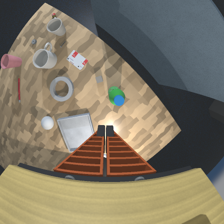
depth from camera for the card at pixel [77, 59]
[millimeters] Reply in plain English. Approximately 418mm.
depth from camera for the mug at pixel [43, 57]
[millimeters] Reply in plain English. Approximately 392mm.
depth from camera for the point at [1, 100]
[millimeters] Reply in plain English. Approximately 432mm.
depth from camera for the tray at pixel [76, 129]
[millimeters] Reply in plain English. Approximately 519mm.
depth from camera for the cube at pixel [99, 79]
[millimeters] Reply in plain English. Approximately 429mm.
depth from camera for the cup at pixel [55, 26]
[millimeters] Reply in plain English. Approximately 326mm.
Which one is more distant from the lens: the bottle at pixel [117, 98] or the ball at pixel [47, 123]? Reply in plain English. Looks like the ball.
